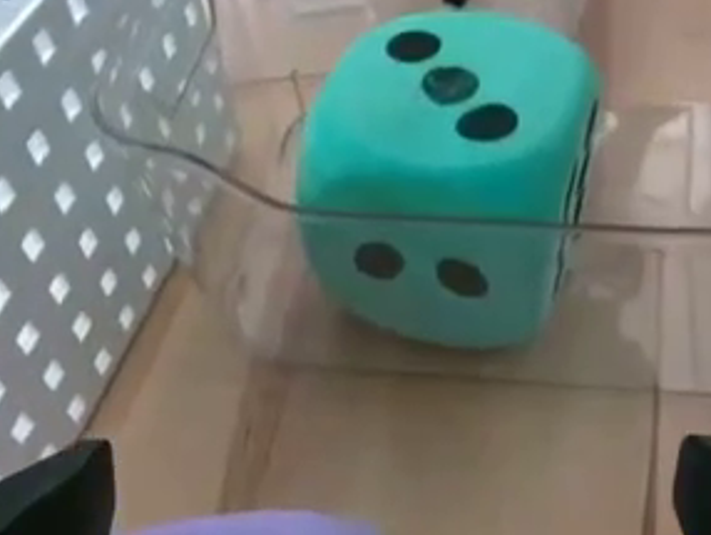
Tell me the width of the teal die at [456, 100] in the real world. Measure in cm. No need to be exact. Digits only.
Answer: 8
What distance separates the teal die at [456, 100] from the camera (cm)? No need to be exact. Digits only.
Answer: 24
